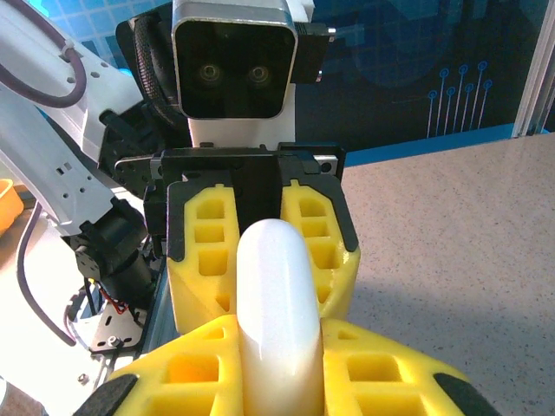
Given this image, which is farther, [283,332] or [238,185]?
[238,185]

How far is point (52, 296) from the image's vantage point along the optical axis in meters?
0.53

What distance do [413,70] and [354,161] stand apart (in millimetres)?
204

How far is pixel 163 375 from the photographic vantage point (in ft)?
0.22

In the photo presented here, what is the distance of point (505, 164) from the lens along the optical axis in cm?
60.6

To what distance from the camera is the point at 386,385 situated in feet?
0.20

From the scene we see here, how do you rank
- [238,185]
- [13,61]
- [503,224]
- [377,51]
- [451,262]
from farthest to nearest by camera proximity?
[377,51], [503,224], [451,262], [13,61], [238,185]

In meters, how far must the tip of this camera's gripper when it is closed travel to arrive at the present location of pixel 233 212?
0.05

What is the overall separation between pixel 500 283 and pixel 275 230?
42.8cm

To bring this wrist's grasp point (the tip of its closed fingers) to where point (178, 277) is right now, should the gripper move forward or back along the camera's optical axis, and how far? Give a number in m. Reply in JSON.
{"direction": "forward", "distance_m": 0.019}

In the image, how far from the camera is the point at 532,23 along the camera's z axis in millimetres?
612

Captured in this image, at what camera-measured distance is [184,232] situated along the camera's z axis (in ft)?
0.40

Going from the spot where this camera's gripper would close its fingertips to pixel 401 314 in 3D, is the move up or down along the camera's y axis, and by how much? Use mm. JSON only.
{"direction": "down", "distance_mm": 89}

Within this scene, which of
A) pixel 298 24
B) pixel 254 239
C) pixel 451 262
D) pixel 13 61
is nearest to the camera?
pixel 254 239

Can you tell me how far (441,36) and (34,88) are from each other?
0.64 m

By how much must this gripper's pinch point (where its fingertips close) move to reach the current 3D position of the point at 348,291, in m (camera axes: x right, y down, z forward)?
(0.023, -0.007, 0.026)

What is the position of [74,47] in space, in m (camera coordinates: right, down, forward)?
(-0.158, -0.127, 0.259)

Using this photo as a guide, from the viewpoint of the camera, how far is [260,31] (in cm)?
11.1

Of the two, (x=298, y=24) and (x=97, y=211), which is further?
(x=97, y=211)

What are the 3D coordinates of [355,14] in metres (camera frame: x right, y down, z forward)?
(0.132, -0.340, 0.580)

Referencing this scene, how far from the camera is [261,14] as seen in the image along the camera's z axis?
0.364 ft

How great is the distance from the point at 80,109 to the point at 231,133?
16.1 cm

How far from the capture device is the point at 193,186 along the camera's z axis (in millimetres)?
138

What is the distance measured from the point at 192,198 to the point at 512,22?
0.74 m

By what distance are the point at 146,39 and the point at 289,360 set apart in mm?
177

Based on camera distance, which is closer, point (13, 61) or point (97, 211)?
point (13, 61)

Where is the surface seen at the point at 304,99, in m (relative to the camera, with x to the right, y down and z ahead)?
(0.051, -0.221, 0.668)
